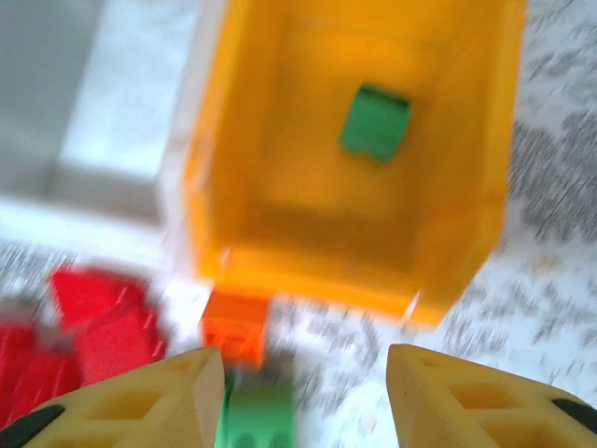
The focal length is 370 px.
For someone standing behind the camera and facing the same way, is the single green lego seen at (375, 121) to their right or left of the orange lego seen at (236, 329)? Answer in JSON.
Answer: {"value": "right"}
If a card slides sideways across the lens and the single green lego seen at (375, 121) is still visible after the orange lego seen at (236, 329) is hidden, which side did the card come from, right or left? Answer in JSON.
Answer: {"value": "left"}
